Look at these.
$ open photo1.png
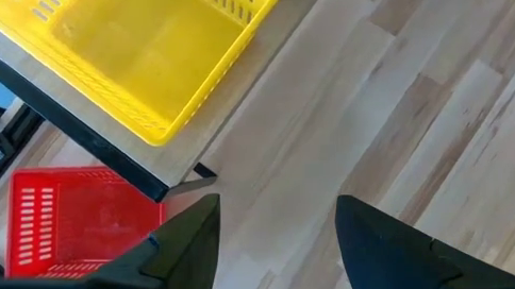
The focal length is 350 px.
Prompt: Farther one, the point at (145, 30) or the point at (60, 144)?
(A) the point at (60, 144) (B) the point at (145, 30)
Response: A

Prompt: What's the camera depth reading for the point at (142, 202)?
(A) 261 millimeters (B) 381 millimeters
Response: B

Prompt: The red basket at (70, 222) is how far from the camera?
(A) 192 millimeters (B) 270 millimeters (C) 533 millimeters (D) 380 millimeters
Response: D

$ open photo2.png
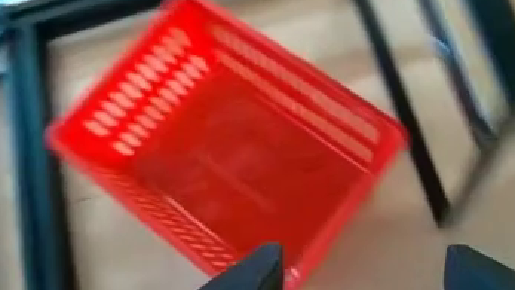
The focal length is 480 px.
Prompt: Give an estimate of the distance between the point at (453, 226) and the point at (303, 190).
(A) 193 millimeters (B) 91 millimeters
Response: B

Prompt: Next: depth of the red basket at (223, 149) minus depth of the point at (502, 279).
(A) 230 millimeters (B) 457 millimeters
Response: A

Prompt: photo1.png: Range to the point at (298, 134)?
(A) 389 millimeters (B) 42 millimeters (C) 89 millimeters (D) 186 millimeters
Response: A

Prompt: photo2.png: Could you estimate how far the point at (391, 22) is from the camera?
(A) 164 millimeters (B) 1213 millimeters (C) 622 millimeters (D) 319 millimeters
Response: D

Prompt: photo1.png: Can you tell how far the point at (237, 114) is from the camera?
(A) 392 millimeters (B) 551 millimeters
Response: A

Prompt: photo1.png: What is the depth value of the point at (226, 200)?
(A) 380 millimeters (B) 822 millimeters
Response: A

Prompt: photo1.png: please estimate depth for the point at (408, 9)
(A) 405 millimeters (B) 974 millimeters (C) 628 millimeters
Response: A

